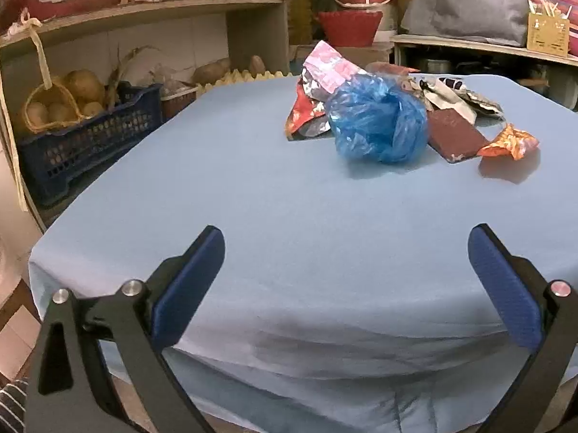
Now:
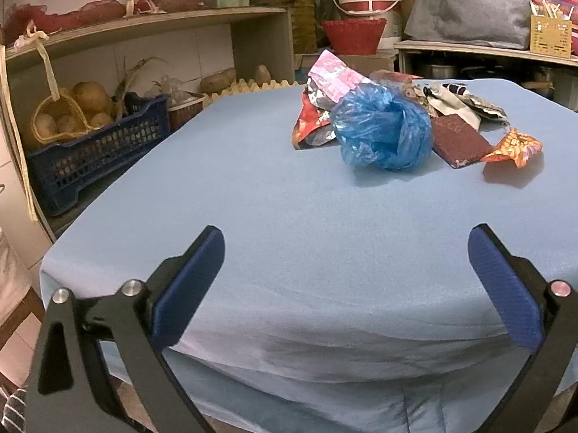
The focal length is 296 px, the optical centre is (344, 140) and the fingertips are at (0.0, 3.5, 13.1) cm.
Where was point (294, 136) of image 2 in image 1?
[287, 127]
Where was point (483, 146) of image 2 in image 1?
[479, 141]
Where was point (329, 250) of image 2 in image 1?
[321, 244]
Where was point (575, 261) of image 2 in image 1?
[571, 261]
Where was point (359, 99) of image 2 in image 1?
[355, 89]
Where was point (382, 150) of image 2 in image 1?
[377, 141]
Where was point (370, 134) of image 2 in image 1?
[365, 125]
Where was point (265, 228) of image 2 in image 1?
[256, 220]
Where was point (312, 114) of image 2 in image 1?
[306, 105]
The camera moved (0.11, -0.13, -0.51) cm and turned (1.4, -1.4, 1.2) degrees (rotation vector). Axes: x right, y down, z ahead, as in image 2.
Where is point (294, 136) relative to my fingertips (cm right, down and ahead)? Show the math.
Same point in image 1: (287, 127)
Lens distortion: small
Corrected for the turn = (287, 127) rotated by (-1.4, 1.4, -1.2) degrees = (294, 135)
Shift in y = 135 - 136 = -1 px, too small to triangulate
Depth by eye: about 37.1 cm
Right of the camera = (x - centre x) * depth / focal length = (294 - 344) * 37.1 / 296 = -6.3 cm
Down from the camera = (y - centre y) * depth / focal length = (136 - 140) * 37.1 / 296 = -0.5 cm
Offset = (right, down, depth) - fingertips = (-6.3, -0.5, 37.1) - (0.0, 3.5, 13.1) = (-6.3, -4.0, 24.0) cm
Between the fingers? no
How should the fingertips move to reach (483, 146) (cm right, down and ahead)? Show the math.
Same point in image 1: (479, 141)
Lens distortion: small
Corrected for the turn = (479, 141) rotated by (-1.4, 1.4, -1.2) degrees = (488, 145)
Shift in x = 488 - 483 = 5 px, too small to triangulate
Depth by eye: about 30.2 cm
Right of the camera: about 15.3 cm
Down from the camera: about 0.7 cm
Offset = (right, down, depth) - fingertips = (15.3, 0.7, 30.2) - (0.0, 3.5, 13.1) = (15.3, -2.8, 17.1) cm
Between the fingers? no
